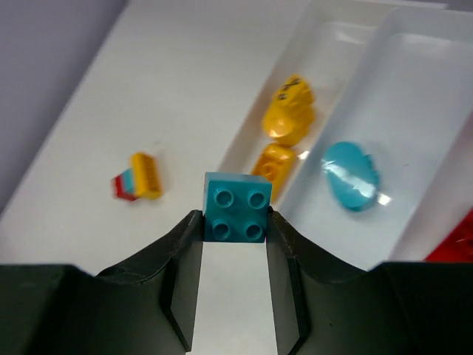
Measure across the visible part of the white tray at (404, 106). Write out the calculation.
Actual size ≈ 10.6 cm
Edge pixels: (341, 99), (444, 157)
Size in pixels = √((444 - 341)² + (157 - 99)²) = 118 px
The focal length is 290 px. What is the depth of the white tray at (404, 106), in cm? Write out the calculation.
Depth = focal length × actual size / size in pixels = 290 × 10.6 / 118 = 26.1 cm
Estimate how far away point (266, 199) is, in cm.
13.8
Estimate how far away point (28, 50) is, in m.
0.531
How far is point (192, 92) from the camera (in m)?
0.430
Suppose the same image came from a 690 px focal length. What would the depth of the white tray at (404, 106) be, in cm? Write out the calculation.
Depth = focal length × actual size / size in pixels = 690 × 10.6 / 118 = 62.0 cm
